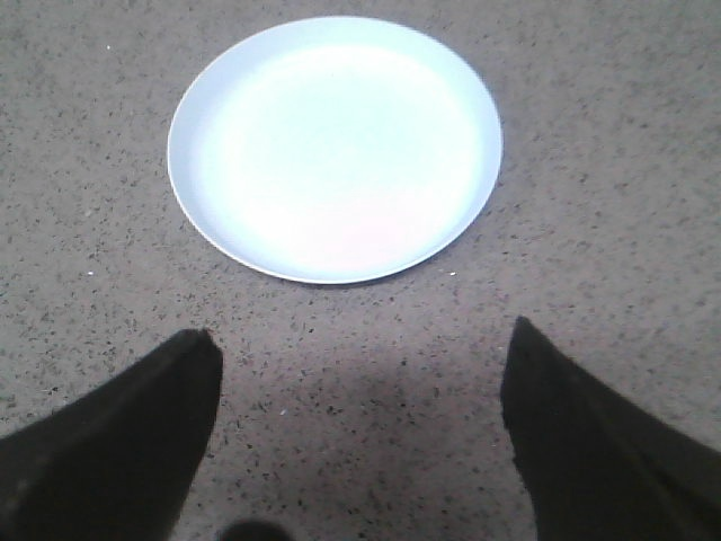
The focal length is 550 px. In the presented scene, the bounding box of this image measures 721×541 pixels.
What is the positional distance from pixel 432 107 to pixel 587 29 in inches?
4.88

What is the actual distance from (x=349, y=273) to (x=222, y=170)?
0.102 metres

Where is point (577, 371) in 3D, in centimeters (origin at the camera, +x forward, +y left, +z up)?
(9.4, -3.7, -2.1)

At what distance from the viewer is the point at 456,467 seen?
243 mm

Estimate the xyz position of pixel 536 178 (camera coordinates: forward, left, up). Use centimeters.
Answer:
(31.5, -10.0, 3.8)

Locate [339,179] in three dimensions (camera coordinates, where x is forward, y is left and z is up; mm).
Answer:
(320, 13, 38)

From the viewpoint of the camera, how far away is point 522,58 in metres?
0.360

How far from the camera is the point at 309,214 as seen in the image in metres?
0.309

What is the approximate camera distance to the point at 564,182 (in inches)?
12.29

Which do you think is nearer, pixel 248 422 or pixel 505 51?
pixel 248 422

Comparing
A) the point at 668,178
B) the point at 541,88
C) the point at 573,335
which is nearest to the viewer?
the point at 573,335

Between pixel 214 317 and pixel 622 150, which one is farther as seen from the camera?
pixel 622 150

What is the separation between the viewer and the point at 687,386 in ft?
0.840

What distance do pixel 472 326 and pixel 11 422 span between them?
0.223 m

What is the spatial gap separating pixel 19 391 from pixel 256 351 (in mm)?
114

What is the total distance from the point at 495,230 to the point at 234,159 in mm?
156

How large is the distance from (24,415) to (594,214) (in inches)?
11.92

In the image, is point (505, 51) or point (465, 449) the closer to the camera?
point (465, 449)

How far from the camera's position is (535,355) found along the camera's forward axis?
102 millimetres

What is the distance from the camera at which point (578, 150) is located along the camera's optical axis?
1.055ft

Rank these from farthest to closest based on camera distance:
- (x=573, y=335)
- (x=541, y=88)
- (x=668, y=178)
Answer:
(x=541, y=88), (x=668, y=178), (x=573, y=335)

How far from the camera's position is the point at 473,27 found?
377 millimetres

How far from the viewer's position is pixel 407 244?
0.296 m
